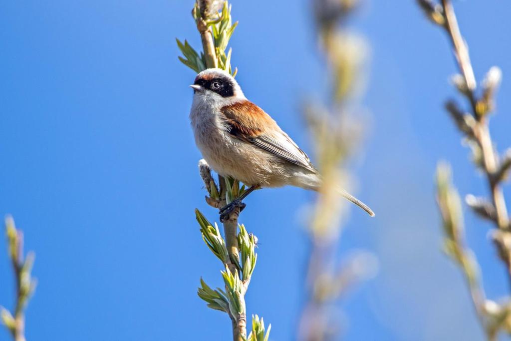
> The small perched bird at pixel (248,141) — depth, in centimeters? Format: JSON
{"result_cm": 35.2}
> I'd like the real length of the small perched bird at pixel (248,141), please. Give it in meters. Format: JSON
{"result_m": 0.100}
